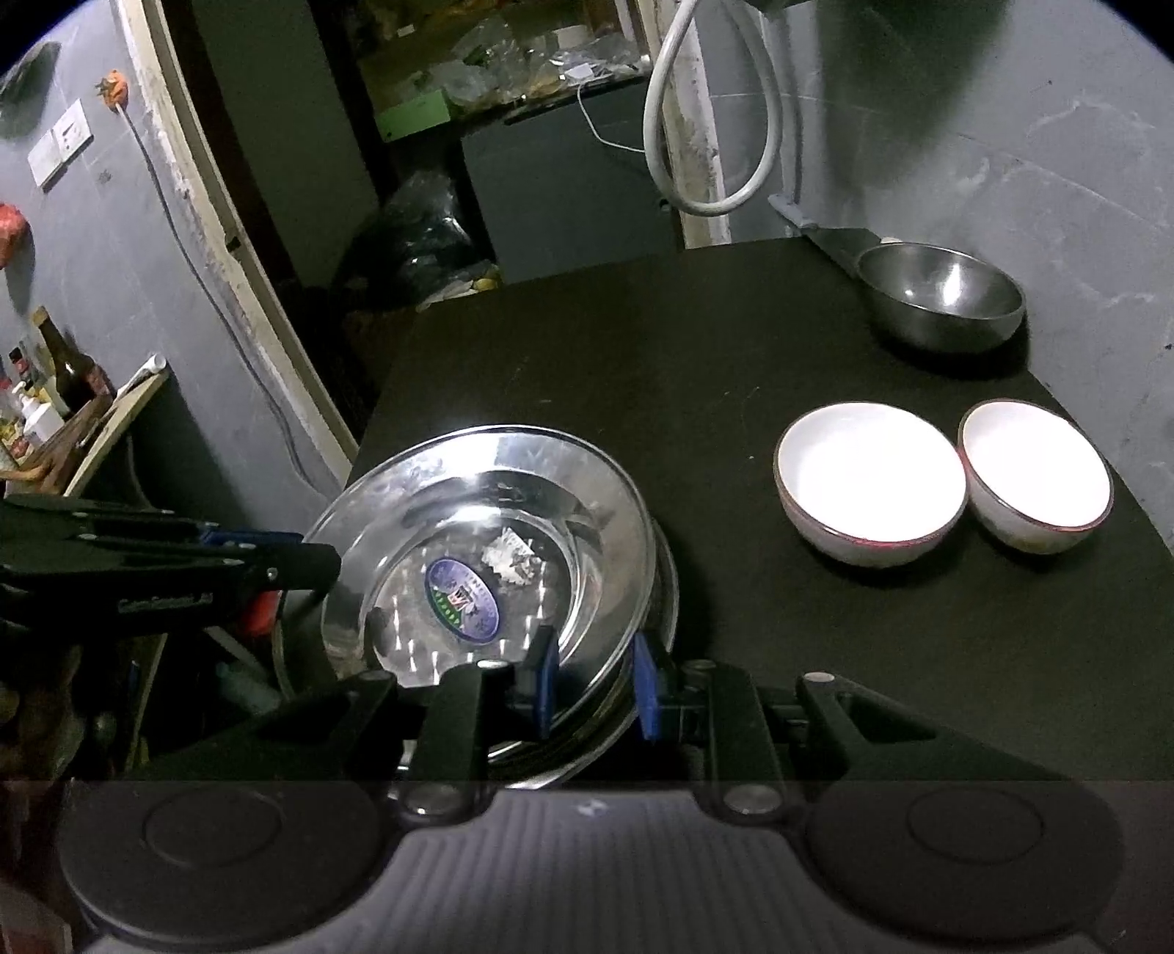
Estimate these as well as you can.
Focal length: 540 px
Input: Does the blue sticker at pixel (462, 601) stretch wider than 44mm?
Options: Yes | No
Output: No
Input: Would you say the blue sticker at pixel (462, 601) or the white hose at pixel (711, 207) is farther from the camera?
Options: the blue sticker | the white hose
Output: the white hose
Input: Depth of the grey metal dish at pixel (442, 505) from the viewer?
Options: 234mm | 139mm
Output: 234mm
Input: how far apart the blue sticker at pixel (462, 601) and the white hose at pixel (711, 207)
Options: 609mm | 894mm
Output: 609mm
